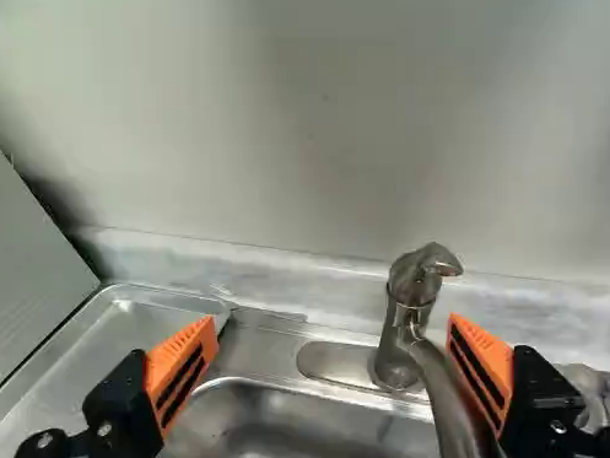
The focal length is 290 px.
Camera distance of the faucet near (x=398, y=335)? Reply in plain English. Depth: 10.7 inches.
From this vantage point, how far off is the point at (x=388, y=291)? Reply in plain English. It's 10.7 inches away.
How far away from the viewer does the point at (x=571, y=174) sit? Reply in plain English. 10.4 inches, roughly.
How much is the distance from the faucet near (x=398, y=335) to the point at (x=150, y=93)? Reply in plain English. Roughly 14.4 inches.
